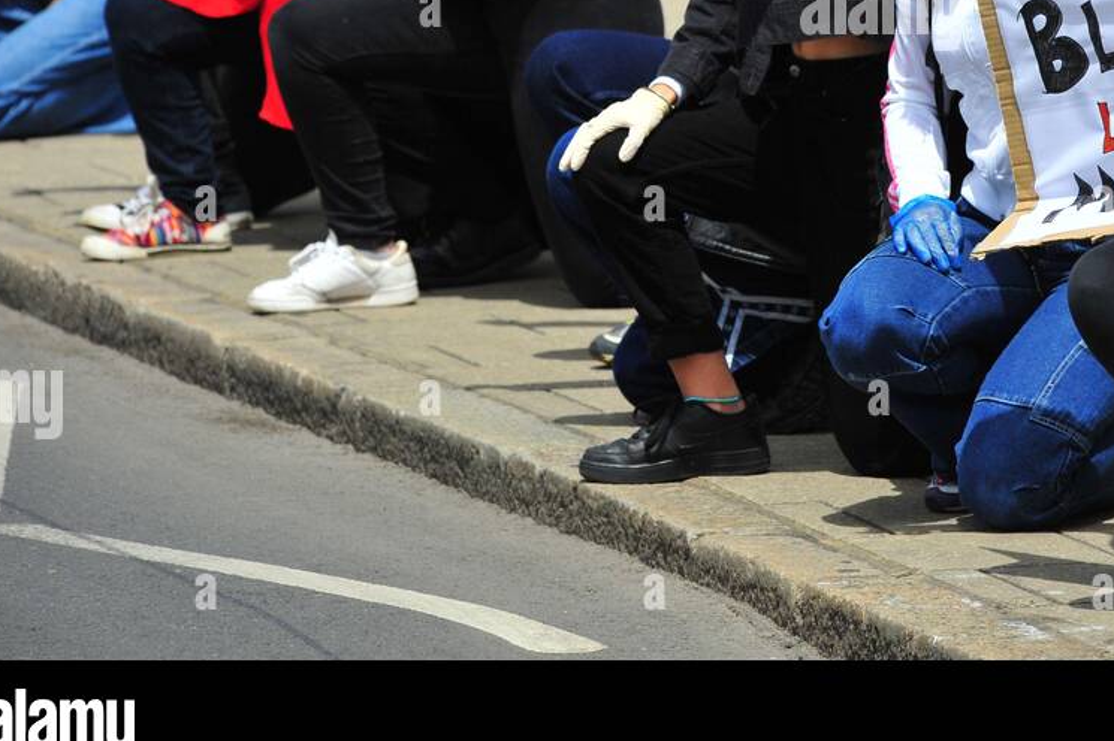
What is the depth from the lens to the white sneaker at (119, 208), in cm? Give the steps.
Edge pixels: (79, 224), (157, 184)
Real size parallel to the image plane: about 23.9 cm
Size in pixels = sqrt((157 - 79)^2 + (224 - 184)^2) = 88 px
Focal length: about 2980 px
Depth = focal length * real size / size in pixels = 2980 * 23.9 / 88 = 809.3 cm
